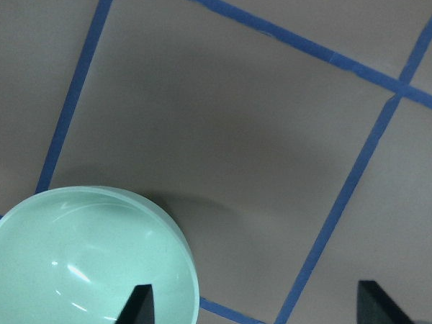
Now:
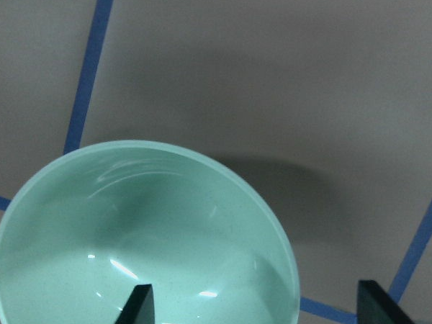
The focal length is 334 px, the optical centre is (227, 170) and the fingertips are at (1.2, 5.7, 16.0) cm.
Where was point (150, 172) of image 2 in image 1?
[106, 203]
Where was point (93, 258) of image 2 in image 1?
[55, 264]
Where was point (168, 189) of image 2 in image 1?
[119, 215]
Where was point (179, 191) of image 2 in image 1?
[127, 217]
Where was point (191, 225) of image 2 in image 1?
[135, 243]
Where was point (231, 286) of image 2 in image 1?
[161, 293]
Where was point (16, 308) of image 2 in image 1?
out of view
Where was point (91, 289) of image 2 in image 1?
[53, 287]
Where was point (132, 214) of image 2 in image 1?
[89, 232]
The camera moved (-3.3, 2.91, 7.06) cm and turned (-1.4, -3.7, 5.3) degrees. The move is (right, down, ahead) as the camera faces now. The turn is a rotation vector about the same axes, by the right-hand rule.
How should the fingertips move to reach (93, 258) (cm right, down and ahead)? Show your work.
Match in image 1: (55, 264)
Lens distortion: small
Without the rotation = (55, 264) rotated by (1.4, 3.7, -5.3) degrees = (91, 267)
Shift in y = 267 - 258 = 9 px, too small to triangulate
Depth ≈ 20.7 cm
Right of the camera = (x - centre x) · depth / focal length = (93 - 227) · 20.7 / 334 = -8.3 cm
Down from the camera = (y - centre y) · depth / focal length = (258 - 170) · 20.7 / 334 = 5.5 cm
Offset = (right, down, depth) - fingertips = (-8.3, 5.5, 20.7) - (1.2, 5.7, 16.0) = (-9.5, -0.2, 4.7) cm
Between the fingers? no
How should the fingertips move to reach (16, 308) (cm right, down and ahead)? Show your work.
Match in image 1: out of view, so can't triangulate
Depth ≈ 17.2 cm
Right of the camera = (x - centre x) · depth / focal length = (16 - 227) · 17.2 / 334 = -10.9 cm
Down from the camera = (y - centre y) · depth / focal length = (308 - 170) · 17.2 / 334 = 7.1 cm
Offset = (right, down, depth) - fingertips = (-10.9, 7.1, 17.2) - (1.2, 5.7, 16.0) = (-12.1, 1.4, 1.2) cm
Between the fingers? no
